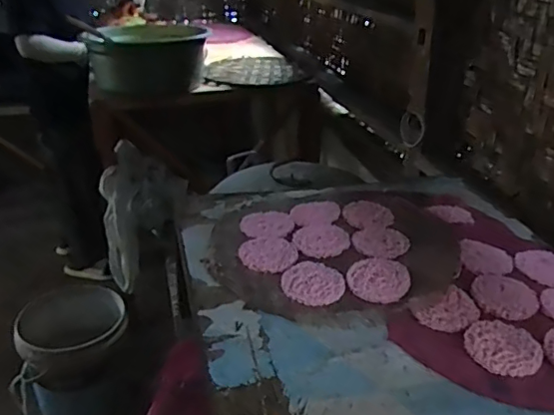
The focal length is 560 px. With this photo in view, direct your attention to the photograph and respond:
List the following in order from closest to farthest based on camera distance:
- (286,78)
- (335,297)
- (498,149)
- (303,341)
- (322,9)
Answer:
(303,341), (335,297), (498,149), (286,78), (322,9)

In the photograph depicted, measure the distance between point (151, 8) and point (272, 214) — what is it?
6.716 feet

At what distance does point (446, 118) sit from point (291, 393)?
0.953m

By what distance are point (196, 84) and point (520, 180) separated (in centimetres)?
104.9

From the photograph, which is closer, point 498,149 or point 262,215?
point 262,215

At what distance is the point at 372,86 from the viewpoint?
5.856ft

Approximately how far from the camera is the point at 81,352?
1.589m

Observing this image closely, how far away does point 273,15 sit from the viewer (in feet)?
8.937

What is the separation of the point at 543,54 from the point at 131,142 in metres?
1.305

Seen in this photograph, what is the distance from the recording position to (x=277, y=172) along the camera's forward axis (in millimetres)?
1318

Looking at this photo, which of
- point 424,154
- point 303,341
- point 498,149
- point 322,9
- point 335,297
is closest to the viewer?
point 303,341

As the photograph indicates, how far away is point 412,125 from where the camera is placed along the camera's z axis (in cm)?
137.5

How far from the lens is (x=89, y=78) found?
181.1 centimetres

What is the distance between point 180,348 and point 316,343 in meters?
0.362

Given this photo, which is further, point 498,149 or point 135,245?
point 135,245

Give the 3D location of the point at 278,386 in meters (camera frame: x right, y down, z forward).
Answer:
(0.002, 0.181, 0.563)

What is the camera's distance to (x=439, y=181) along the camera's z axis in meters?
1.034

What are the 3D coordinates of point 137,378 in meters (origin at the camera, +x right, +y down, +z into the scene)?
(-0.414, 0.507, 1.654)

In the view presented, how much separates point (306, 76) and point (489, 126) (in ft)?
2.636

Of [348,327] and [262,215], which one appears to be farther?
[262,215]

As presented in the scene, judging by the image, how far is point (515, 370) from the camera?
584mm

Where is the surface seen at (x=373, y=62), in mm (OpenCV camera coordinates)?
(304, -456, 1755)

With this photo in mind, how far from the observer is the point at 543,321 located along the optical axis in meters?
0.656
